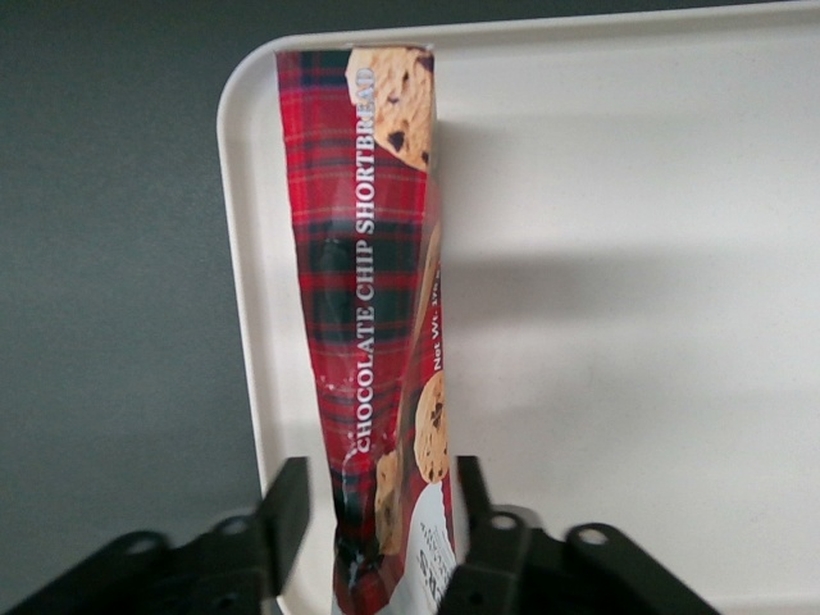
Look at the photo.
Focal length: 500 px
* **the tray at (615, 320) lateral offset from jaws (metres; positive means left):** -0.091
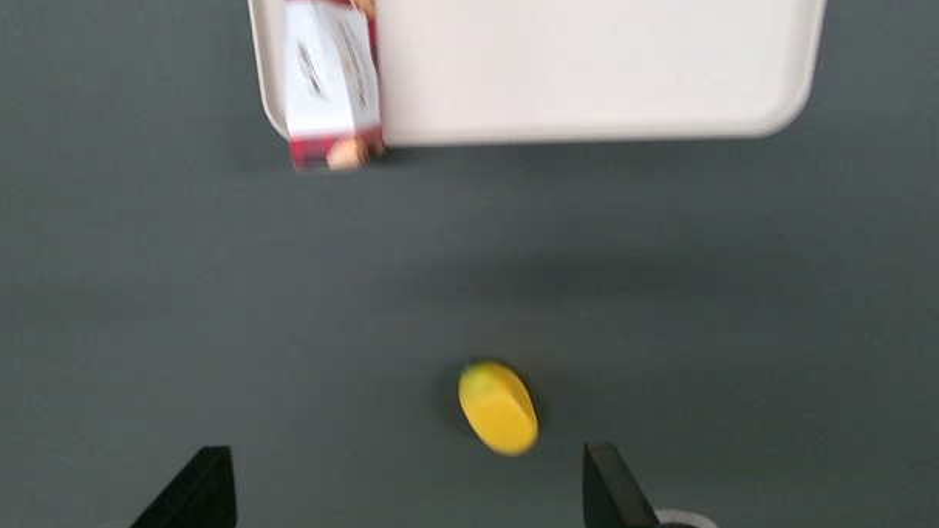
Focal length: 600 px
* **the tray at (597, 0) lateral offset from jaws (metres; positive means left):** -0.109
